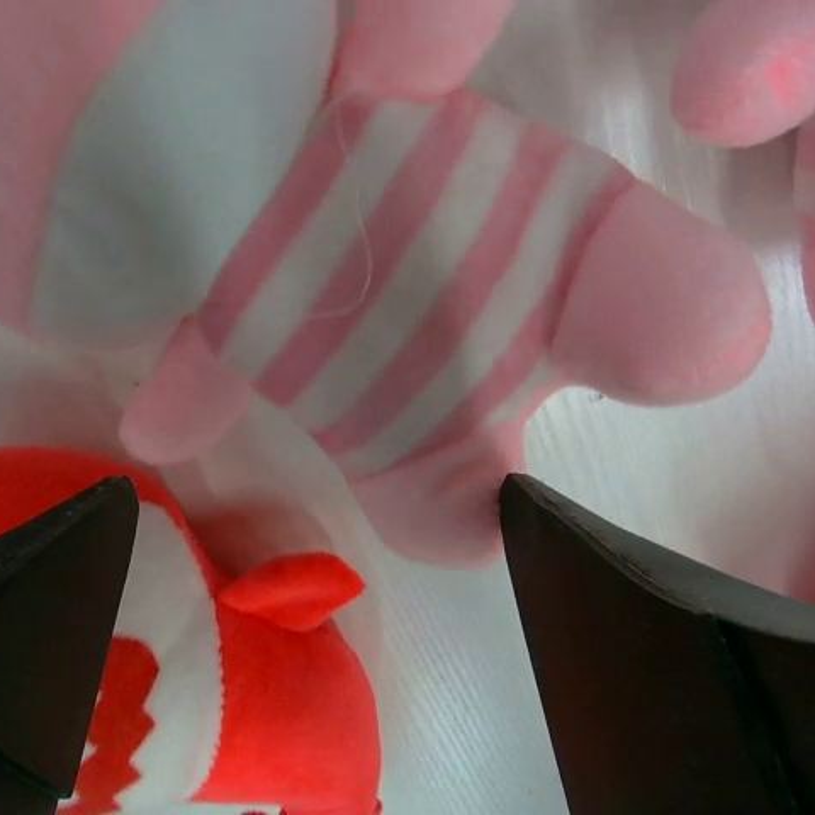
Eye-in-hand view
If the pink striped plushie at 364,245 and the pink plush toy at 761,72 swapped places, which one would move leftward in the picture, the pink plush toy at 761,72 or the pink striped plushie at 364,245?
the pink plush toy
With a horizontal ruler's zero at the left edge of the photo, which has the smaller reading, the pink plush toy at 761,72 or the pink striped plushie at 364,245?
the pink striped plushie
